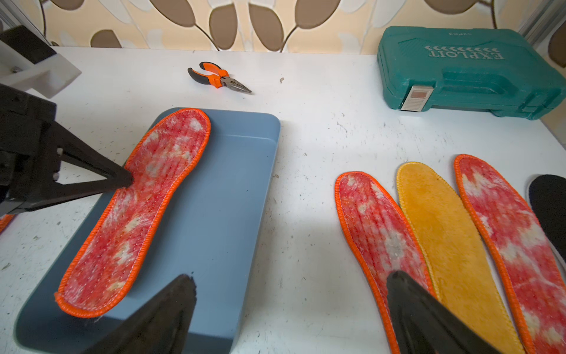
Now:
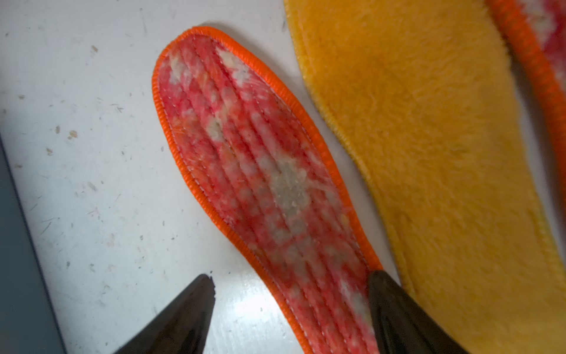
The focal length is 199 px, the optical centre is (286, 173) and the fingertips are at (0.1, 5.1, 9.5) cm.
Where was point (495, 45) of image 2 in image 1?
[474, 229]
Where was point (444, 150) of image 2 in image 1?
[458, 257]
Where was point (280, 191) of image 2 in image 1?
[389, 246]
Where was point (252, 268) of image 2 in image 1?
[366, 280]
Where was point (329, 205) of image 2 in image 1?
[414, 260]
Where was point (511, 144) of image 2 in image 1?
[484, 265]
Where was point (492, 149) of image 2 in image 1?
[477, 265]
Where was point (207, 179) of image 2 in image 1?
[354, 226]
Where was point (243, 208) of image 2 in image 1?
[369, 246]
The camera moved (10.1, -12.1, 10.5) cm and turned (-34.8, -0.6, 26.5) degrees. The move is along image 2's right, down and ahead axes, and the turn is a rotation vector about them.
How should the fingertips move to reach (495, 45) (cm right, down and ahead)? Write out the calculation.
Same point in image 1: (474, 229)
Lens distortion: small, but non-square pixels can throw off triangulation
Estimated depth ≈ 7.9 cm
Right of the camera ≈ 8.4 cm
Down from the camera ≈ -4.8 cm
Offset = (right, down, depth) - fingertips = (8.4, -4.8, 7.9) - (0.1, 5.1, 9.5) = (8.3, -9.9, -1.6) cm
Between the fingers? no
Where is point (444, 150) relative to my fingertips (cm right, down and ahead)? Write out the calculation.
Same point in image 1: (458, 257)
Lens distortion: small, but non-square pixels can throw off triangulation
Estimated depth ≈ 8.4 cm
Right of the camera = (x - centre x) · depth / focal length = (444 - 286) · 8.4 / 199 = 6.7 cm
Down from the camera = (y - centre y) · depth / focal length = (150 - 173) · 8.4 / 199 = -1.0 cm
Offset = (right, down, depth) - fingertips = (6.7, -1.0, 8.4) - (0.1, 5.1, 9.5) = (6.6, -6.1, -1.1) cm
Between the fingers? no
